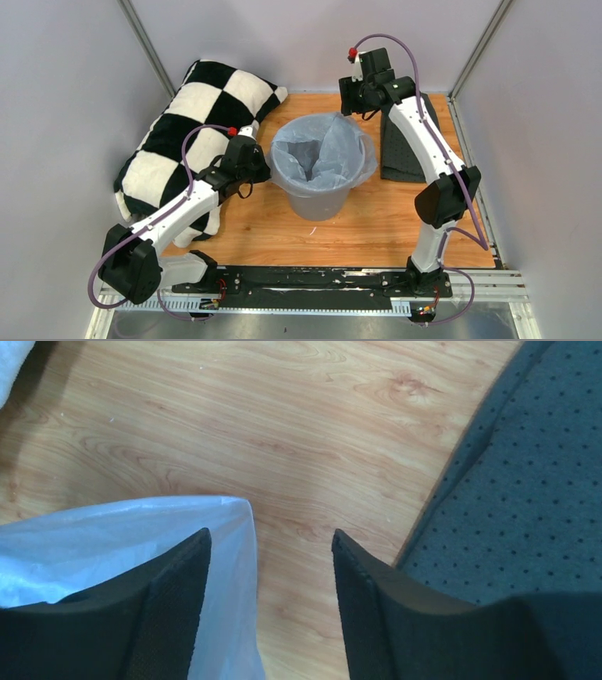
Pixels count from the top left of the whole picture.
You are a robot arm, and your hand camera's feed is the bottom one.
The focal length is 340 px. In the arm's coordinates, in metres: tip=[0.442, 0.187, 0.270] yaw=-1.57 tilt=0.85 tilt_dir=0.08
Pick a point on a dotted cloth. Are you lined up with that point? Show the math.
Dotted cloth: pixel (542, 476)
Going straight down, the gripper lands at: (297, 503)
Error right in the picture ≈ 0.244 m
Error up in the picture ≈ 0.032 m
Picture right, in the arm's axes = (cos(yaw), sin(yaw)) = (cos(-1.57), sin(-1.57)) = (0.001, -1.000)
Picture up, in the arm's axes = (-sin(yaw), cos(yaw)) = (1.000, 0.001)
Move = error right × picture right + error up × picture up = 0.244 × (0.001, -1.000) + 0.032 × (1.000, 0.001) = (0.032, -0.244) m
Target = tip + move = (0.442, 0.187) + (0.032, -0.244) = (0.474, -0.057) m
Length of the move = √(0.032² + (-0.244)²) = 0.246 m
Lined up (within 0.02 m)? 0.246 ≥ 0.02, so no
